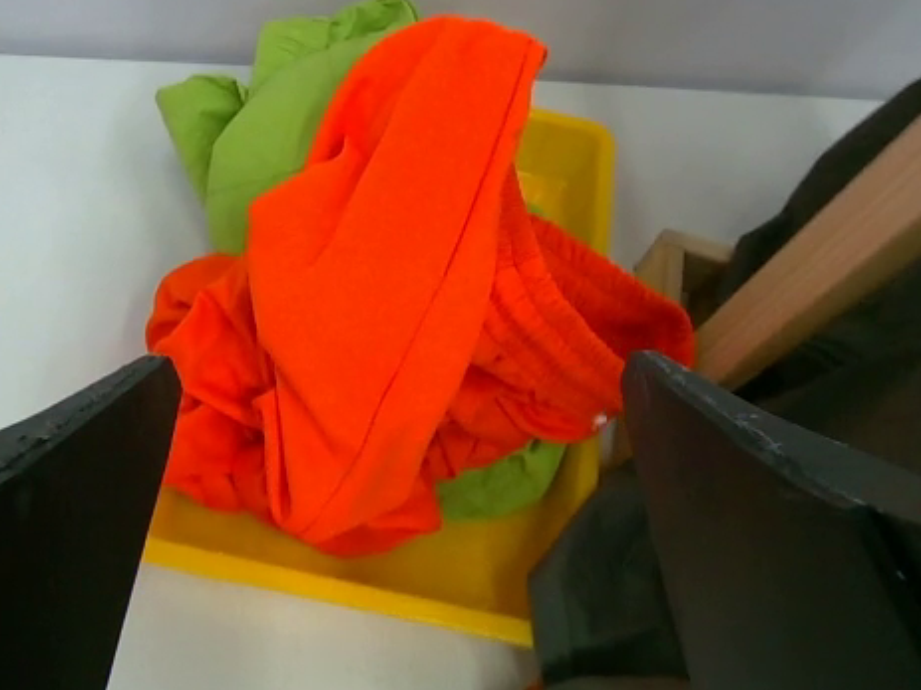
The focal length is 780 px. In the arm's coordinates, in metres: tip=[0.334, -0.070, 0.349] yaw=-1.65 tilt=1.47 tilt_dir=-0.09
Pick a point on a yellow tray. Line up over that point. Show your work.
Yellow tray: at (460, 575)
Where the gripper would land: (314, 641)
Error right in the image ≈ 0.083 m
Error up in the image ≈ 0.036 m
Image right, in the arm's axes = (cos(yaw), sin(yaw)) = (cos(-1.65), sin(-1.65)) = (-0.079, -0.997)
Image up, in the arm's axes = (-sin(yaw), cos(yaw)) = (0.997, -0.079)
Move = error right * image right + error up * image up = 0.083 * (-0.079, -0.997) + 0.036 * (0.997, -0.079) = (0.029, -0.086) m
Target = tip + move = (0.334, -0.070) + (0.029, -0.086) = (0.363, -0.156) m
Length of the move = sqrt(0.029^2 + (-0.086)^2) = 0.091 m
Lined up before the move (within 0.02 m)? 0.091 >= 0.02, so no
